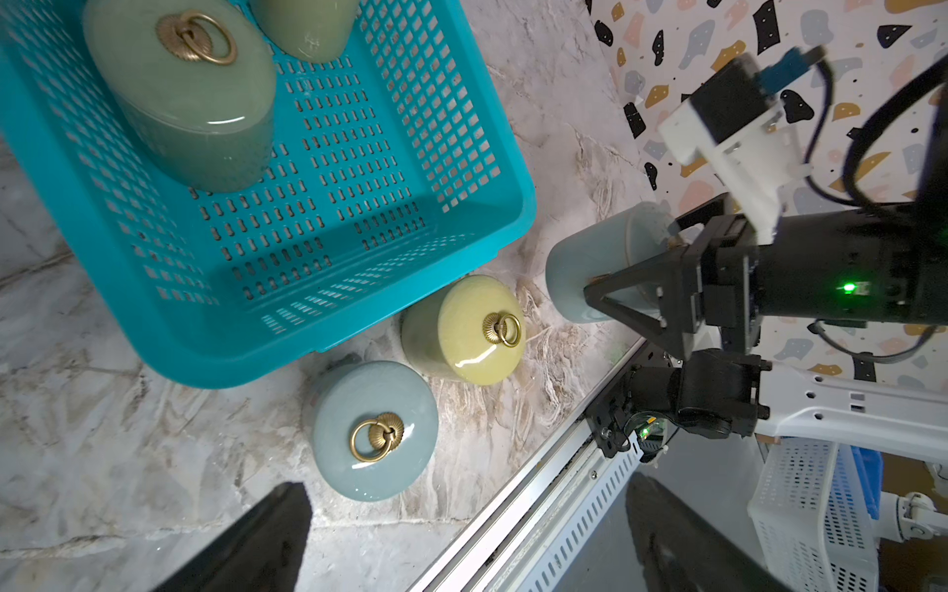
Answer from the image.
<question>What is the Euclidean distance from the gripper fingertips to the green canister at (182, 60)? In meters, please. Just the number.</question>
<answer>0.232</answer>
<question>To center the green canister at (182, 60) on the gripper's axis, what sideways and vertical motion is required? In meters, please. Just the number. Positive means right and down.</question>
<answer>(-0.144, -0.117)</answer>
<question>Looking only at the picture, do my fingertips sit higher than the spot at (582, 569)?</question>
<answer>yes</answer>
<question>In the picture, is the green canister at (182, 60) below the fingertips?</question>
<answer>no</answer>
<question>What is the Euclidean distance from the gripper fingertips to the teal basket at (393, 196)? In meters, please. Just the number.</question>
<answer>0.278</answer>
